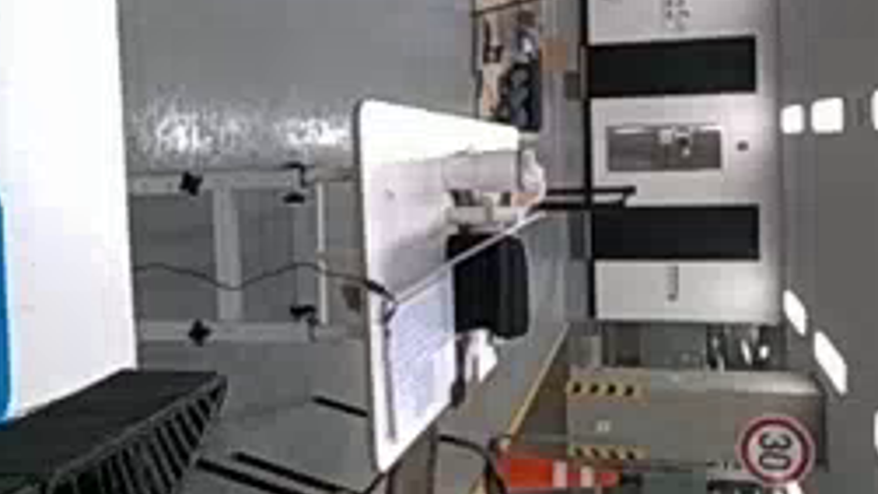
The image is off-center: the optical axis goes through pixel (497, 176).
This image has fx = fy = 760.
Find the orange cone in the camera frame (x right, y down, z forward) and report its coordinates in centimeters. (24.7, 188.3, 476.0)
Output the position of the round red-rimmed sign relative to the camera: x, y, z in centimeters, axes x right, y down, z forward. (174.1, 168.1, 467.8)
